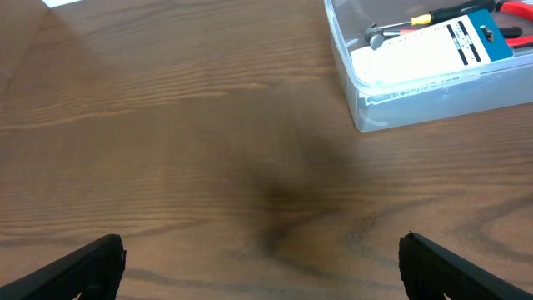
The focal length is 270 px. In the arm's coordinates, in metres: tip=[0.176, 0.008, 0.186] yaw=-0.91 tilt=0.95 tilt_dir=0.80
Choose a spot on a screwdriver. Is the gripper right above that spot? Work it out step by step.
Screwdriver: pixel (437, 16)
Going straight down, the gripper lands at: (306, 275)
Error right in the image ~ 0.196 m
Error up in the image ~ 0.315 m
Image right, in the arm's axes = (cos(yaw), sin(yaw)) = (cos(-0.91), sin(-0.91)) = (0.614, -0.790)
Image up, in the arm's axes = (-sin(yaw), cos(yaw)) = (0.790, 0.614)
Move = error right * image right + error up * image up = 0.196 * (0.614, -0.790) + 0.315 * (0.790, 0.614) = (0.369, 0.039) m
New position = tip + move = (0.176, 0.008) + (0.369, 0.039) = (0.545, 0.047) m
Distance to move = sqrt(0.369**2 + 0.039**2) = 0.371 m
Lined up (within 0.02 m)? 0.371 >= 0.02, so no
